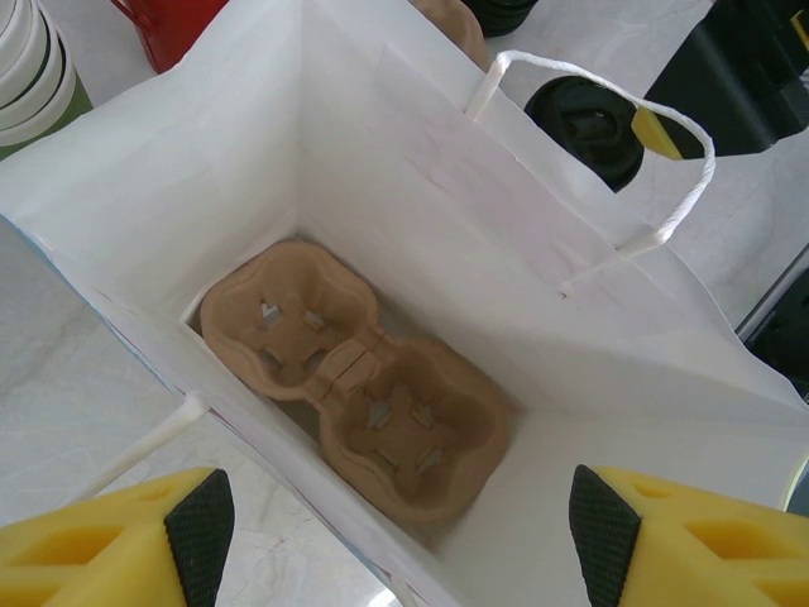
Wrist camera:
In the camera image, which one lacks the other on its left side: the red cup or the brown moulded-pulp two-socket carrier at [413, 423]?
(A) the red cup
(B) the brown moulded-pulp two-socket carrier
-> (A)
If a tool must reach the red cup from the side not facing the white twine handle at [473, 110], is that left or right, from the camera's view?
(A) right
(B) left
-> (B)
If depth keying removed only the more distant of the white twine handle and the brown moulded-pulp two-socket carrier, would the brown moulded-pulp two-socket carrier disappear from the picture?
(A) yes
(B) no
-> (A)
With image rows numbered from the top starting at zero, is the row number of the white twine handle smaller than that of the brown moulded-pulp two-socket carrier?
(A) yes
(B) no
-> (A)
Sorting objects by depth in ascending order, with depth measured from the camera, which comes first, the white twine handle or the red cup?
(A) the white twine handle
(B) the red cup
-> (A)
